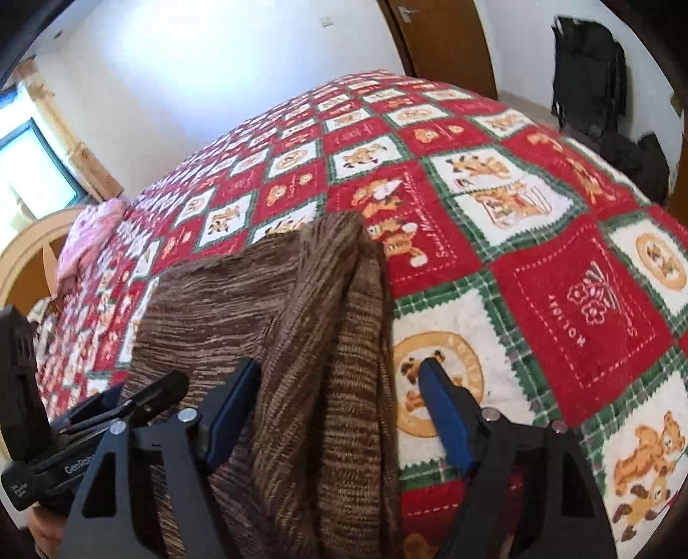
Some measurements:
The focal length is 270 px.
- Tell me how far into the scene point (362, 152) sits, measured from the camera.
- ~26.6 centimeters.
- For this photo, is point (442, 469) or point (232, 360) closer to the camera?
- Point (442, 469).
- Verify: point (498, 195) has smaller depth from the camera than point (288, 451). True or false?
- False.
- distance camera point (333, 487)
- ~8.5 centimeters.
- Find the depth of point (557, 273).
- ~9.8 centimeters.
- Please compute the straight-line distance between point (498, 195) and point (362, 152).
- ~16.8 centimeters.
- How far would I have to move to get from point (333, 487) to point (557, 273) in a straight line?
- ~14.2 centimeters.
